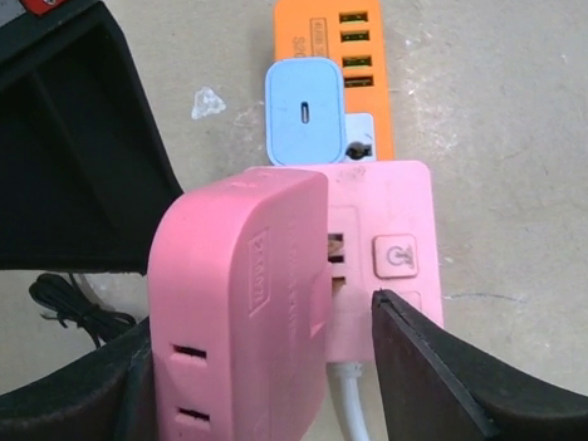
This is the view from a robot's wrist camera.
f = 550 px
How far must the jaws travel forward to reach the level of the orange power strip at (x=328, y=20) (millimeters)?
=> roughly 146 millimeters
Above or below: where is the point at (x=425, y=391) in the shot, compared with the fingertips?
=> below
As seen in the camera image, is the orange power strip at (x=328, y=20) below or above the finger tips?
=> above
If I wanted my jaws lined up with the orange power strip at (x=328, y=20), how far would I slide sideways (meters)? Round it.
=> right by 0.02 meters
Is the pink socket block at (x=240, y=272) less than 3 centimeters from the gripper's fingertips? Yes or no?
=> no
